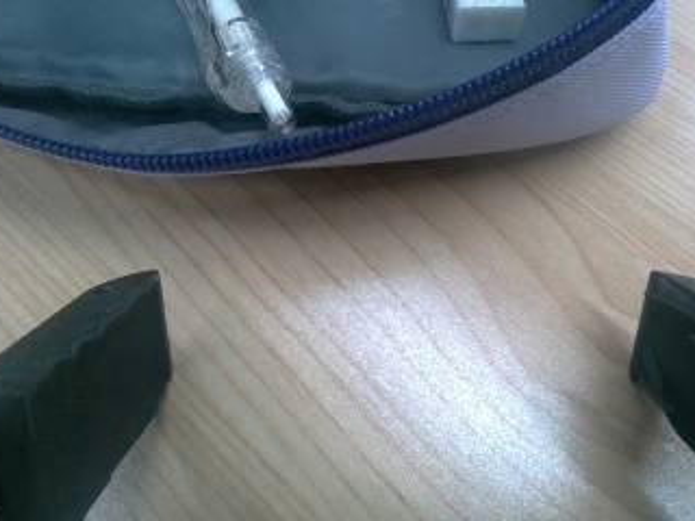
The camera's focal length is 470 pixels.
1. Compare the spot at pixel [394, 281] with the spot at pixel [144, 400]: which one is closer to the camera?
The spot at pixel [144, 400]
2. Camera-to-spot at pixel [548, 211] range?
4.4 in
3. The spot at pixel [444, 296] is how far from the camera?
4.1 in
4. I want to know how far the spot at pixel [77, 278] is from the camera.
4.2 in
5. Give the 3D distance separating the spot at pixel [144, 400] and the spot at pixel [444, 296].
2.4 in
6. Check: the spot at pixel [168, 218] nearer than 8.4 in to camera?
Yep
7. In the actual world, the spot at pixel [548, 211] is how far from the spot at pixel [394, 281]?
1.6 in
